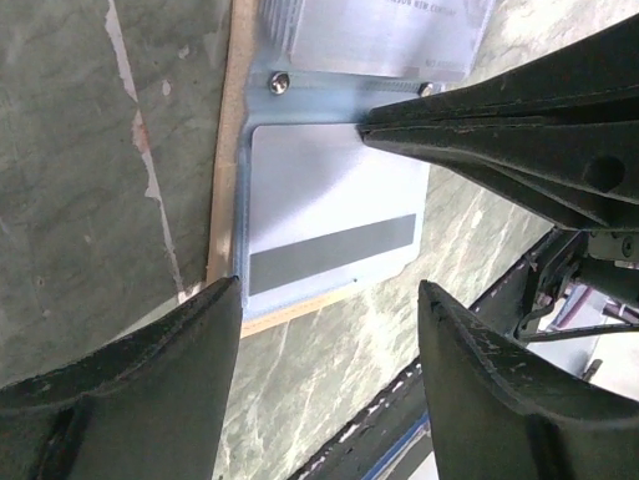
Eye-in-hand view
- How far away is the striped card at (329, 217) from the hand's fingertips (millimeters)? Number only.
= 35
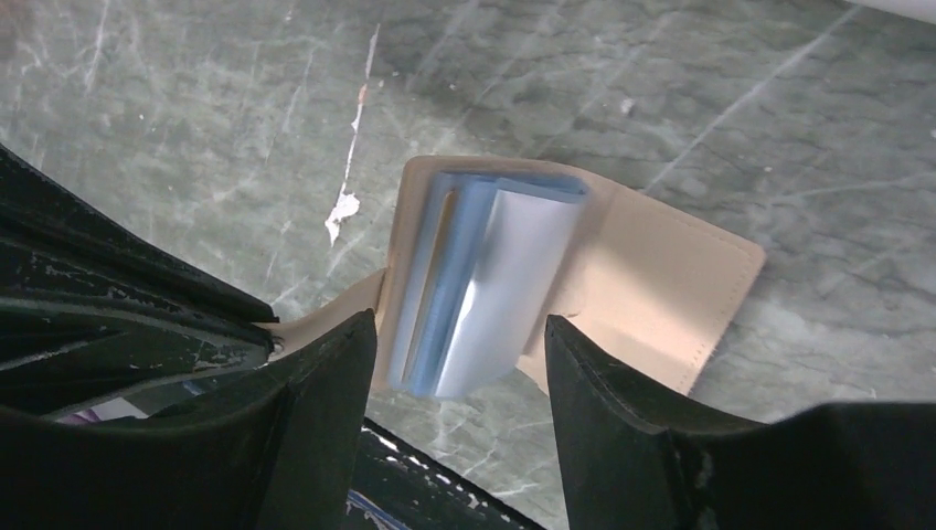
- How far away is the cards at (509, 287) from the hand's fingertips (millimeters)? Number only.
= 37
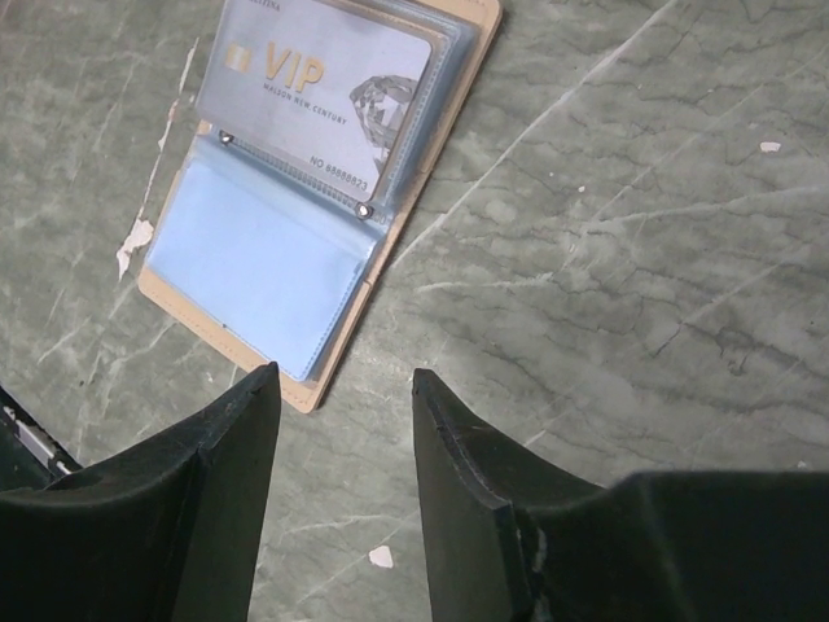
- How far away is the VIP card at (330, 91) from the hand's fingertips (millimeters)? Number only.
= 102
